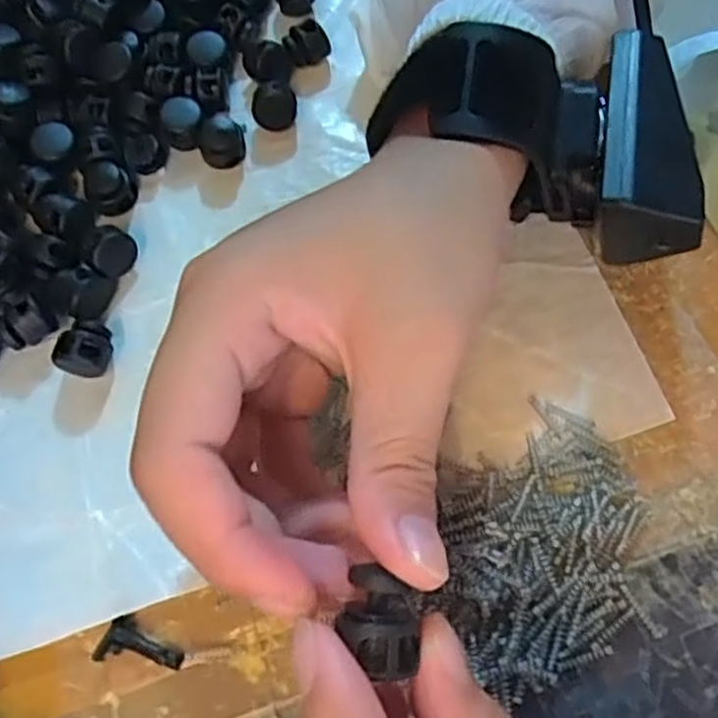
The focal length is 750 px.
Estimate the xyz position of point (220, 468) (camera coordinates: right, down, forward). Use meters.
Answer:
(-0.028, 0.022, 0.158)

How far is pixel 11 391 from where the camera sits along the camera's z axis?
10.24 inches

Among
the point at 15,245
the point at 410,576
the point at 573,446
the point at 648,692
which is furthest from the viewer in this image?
the point at 15,245

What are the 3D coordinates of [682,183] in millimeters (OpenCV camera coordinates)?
(91, -50, 205)

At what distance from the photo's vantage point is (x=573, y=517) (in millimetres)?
221

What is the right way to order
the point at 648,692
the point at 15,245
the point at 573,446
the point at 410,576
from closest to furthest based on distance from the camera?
the point at 410,576, the point at 648,692, the point at 573,446, the point at 15,245

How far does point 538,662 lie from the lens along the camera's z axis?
0.21m

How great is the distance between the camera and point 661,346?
9.65 inches

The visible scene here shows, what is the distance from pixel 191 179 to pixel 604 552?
193 mm

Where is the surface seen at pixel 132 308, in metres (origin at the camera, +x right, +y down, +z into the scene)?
(-0.078, -0.018, 0.266)

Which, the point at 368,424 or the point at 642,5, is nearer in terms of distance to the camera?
the point at 368,424

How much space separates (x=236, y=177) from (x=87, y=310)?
7.3 centimetres

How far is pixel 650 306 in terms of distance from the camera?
0.25 meters

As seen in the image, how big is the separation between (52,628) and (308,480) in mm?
89

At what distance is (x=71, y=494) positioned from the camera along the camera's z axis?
0.25 metres

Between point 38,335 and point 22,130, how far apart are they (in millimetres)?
79

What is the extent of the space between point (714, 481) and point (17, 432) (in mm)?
221

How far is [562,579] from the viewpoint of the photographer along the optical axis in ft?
0.71

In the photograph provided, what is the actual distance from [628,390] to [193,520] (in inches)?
5.86

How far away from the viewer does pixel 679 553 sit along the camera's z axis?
221mm

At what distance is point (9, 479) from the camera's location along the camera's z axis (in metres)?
0.25

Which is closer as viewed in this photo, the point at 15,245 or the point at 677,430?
the point at 677,430

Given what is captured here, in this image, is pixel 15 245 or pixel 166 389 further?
pixel 15 245
